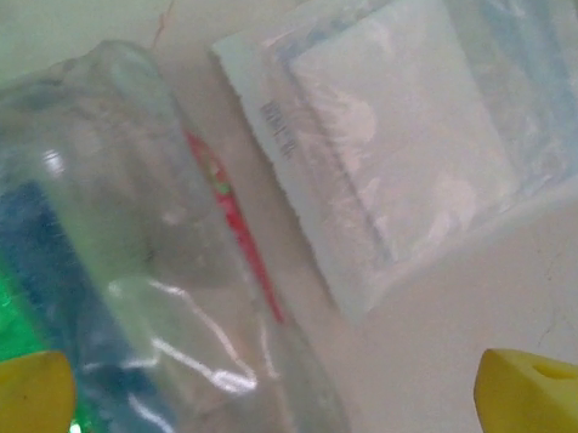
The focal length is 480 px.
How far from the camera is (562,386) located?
7.6 cm

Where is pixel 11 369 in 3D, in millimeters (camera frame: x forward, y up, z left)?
(81, -27, 48)

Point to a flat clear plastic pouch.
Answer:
[423,138]

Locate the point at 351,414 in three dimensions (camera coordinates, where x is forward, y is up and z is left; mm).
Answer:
(174, -71, -22)

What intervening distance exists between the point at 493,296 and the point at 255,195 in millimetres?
93

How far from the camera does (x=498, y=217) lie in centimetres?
16.3

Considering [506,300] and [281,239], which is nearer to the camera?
[281,239]

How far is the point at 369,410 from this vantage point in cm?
17.5

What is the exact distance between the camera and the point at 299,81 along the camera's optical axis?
0.466 ft

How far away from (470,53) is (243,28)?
0.231ft

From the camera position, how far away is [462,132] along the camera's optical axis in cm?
15.3

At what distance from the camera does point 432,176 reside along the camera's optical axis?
15.4cm

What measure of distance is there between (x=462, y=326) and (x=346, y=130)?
0.274ft

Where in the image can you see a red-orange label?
[237, 224]

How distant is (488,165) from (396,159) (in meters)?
0.032

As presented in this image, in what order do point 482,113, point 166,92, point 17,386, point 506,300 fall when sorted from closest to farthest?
point 17,386, point 166,92, point 482,113, point 506,300

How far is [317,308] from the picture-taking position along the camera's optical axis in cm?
16.1

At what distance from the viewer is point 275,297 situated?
0.152 m

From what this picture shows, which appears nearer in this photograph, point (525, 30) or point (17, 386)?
point (17, 386)
